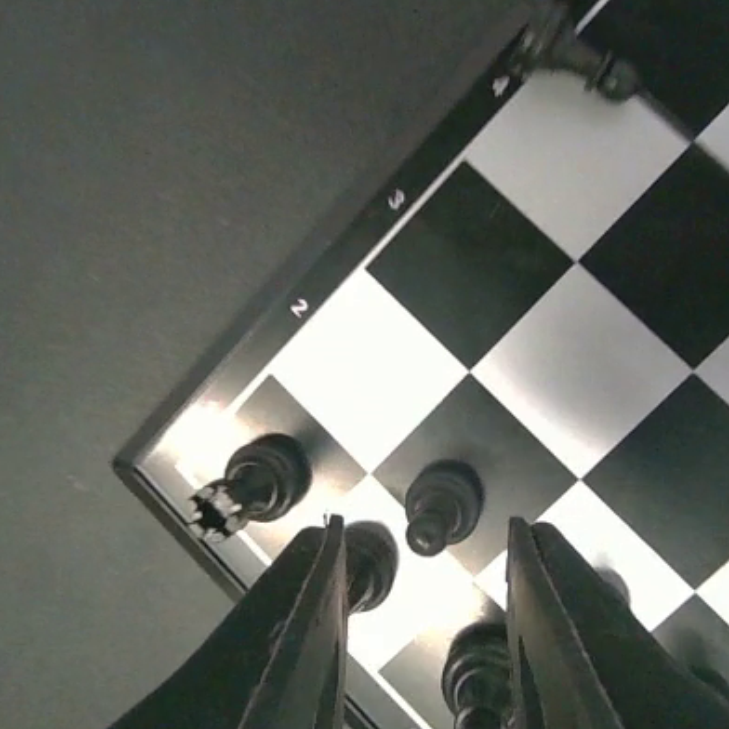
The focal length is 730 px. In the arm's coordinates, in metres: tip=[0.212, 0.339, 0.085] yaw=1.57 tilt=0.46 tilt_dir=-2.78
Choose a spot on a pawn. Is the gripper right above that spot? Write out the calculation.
Pawn: at (443, 501)
Where the gripper would land: (473, 460)
Offset right in the image ≈ -0.005 m
Offset up in the image ≈ -0.007 m
Image right, in the arm's axes = (cos(yaw), sin(yaw)) = (cos(1.57), sin(1.57)) = (0.001, 1.000)
Image up, in the arm's axes = (-sin(yaw), cos(yaw)) = (-1.000, 0.001)
Move = offset right · image right + offset up · image up = -0.005 · (0.001, 1.000) + (-0.007) · (-1.000, 0.001) = (0.007, -0.005) m
New position = tip + move = (0.212, 0.339) + (0.007, -0.005) = (0.219, 0.334) m
Distance to move = √(0.007² + (-0.005)²) = 0.009 m
Lined up (within 0.02 m)? 0.009 < 0.02, so yes
